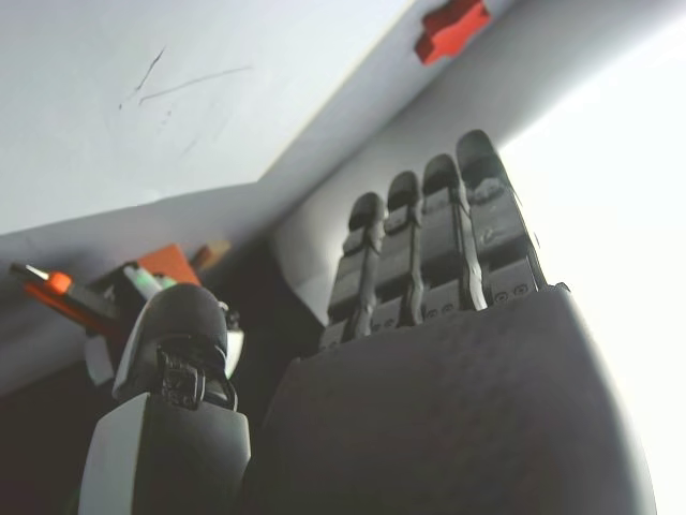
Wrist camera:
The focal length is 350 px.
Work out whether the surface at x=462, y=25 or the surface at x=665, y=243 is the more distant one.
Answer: The surface at x=665, y=243
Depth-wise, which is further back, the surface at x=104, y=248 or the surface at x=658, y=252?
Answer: The surface at x=658, y=252
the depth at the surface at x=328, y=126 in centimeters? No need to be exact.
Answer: 32 centimetres
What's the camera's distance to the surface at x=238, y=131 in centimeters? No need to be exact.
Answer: 24 centimetres
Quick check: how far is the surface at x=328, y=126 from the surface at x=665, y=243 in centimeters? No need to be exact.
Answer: 34 centimetres
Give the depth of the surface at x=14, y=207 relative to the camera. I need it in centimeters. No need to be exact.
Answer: 18 centimetres
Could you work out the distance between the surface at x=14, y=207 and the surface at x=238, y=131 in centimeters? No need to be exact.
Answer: 13 centimetres
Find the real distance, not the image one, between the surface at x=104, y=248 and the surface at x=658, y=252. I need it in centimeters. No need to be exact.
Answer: 51 centimetres
